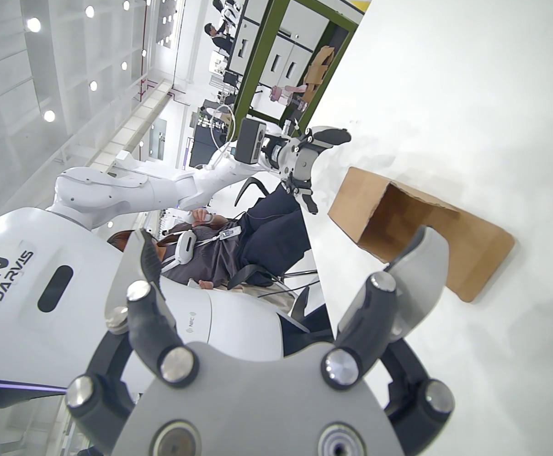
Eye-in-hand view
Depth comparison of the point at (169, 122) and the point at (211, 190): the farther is the point at (169, 122).
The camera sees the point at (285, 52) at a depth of 115.8 cm.
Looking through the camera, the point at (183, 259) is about 97.1 cm away.
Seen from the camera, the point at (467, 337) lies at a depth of 21.2 cm.
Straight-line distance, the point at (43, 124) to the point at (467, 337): 576.5 cm.
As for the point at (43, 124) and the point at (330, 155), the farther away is the point at (43, 124).
